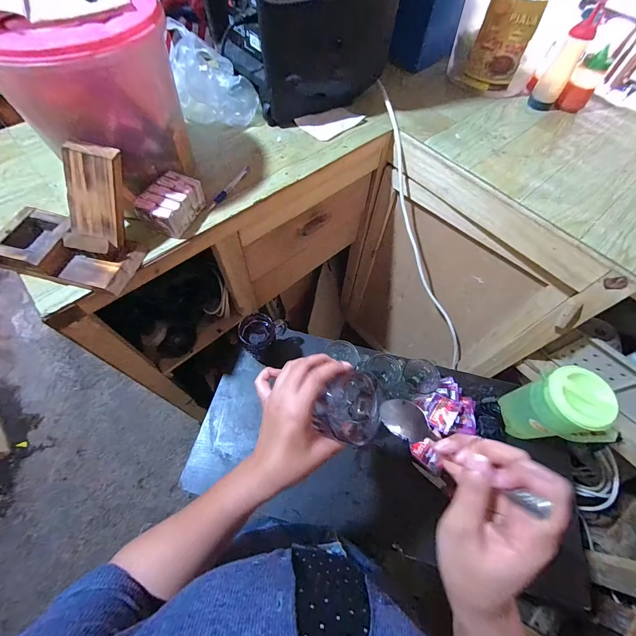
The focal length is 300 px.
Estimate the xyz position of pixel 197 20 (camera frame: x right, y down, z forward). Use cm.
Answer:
(-35.2, -87.0, 89.0)

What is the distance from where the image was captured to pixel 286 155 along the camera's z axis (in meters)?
0.65

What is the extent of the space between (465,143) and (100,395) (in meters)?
1.75

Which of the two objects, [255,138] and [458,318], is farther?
[458,318]

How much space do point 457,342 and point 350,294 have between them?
0.47m

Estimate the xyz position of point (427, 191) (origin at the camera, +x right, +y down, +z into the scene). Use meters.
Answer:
(0.268, -0.311, 0.748)

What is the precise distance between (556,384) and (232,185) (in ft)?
2.30

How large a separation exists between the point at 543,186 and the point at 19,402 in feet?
6.89

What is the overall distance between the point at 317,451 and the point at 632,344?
0.88 m

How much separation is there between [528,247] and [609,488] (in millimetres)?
678

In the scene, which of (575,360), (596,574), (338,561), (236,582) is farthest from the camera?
(596,574)

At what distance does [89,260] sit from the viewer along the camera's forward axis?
480 millimetres

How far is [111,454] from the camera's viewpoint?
4.402 feet

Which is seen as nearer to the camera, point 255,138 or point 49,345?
point 255,138

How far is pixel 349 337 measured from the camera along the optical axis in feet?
4.65

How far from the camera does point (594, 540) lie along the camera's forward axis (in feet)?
3.37

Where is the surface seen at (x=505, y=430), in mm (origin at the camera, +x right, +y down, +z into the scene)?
(413, 247, 670)

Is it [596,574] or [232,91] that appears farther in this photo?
[596,574]

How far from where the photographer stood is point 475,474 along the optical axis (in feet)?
0.72

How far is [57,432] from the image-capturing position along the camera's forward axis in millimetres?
1364

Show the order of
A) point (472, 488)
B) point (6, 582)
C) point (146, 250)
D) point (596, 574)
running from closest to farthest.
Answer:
point (472, 488) → point (146, 250) → point (596, 574) → point (6, 582)

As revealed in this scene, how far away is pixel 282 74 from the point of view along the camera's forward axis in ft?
2.00

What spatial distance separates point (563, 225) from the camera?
22.60 inches
